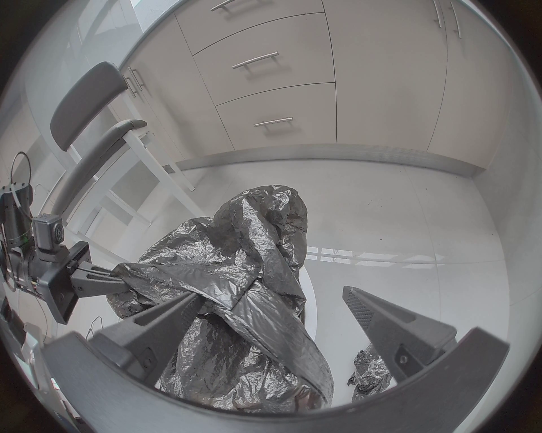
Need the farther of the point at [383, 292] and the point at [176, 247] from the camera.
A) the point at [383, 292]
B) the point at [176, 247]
A
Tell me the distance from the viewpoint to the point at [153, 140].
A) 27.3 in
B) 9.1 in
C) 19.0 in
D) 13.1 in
C
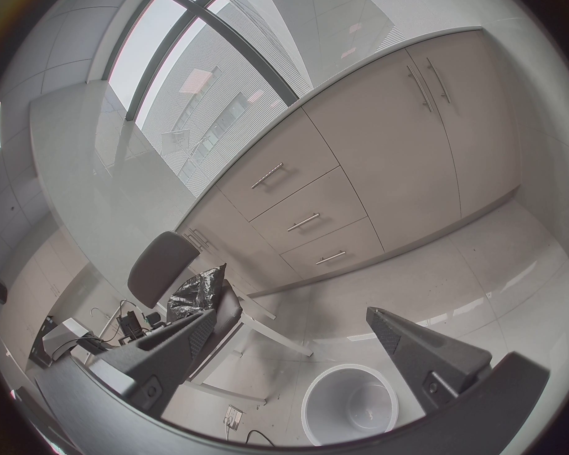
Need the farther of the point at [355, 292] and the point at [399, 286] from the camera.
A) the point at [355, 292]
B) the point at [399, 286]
A
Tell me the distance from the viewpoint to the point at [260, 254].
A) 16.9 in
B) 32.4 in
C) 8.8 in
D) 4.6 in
B
